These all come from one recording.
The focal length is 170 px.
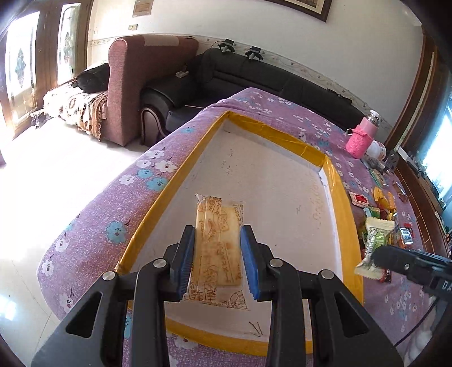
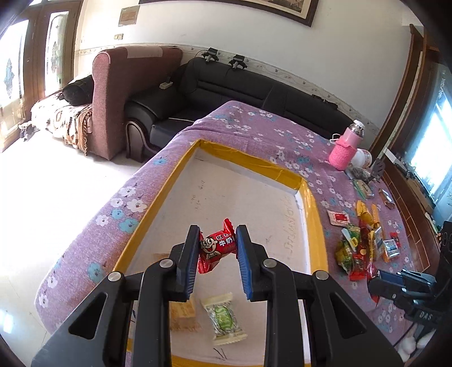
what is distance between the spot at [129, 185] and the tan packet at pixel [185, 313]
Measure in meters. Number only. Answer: 0.191
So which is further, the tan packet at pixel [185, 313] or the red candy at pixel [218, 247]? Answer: tan packet
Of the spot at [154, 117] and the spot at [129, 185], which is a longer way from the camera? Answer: spot at [154, 117]
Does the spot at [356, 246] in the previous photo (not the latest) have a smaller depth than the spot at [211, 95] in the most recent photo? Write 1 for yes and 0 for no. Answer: 1
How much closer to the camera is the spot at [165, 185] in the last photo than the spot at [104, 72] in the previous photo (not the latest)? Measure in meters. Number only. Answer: 0.877
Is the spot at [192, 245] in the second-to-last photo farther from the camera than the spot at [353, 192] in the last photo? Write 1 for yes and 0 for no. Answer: 0
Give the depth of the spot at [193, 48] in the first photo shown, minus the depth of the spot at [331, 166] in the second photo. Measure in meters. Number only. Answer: 0.845
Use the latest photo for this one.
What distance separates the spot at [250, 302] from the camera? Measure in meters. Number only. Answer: 0.162
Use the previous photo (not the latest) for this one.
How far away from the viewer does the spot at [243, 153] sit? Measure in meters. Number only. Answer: 0.277
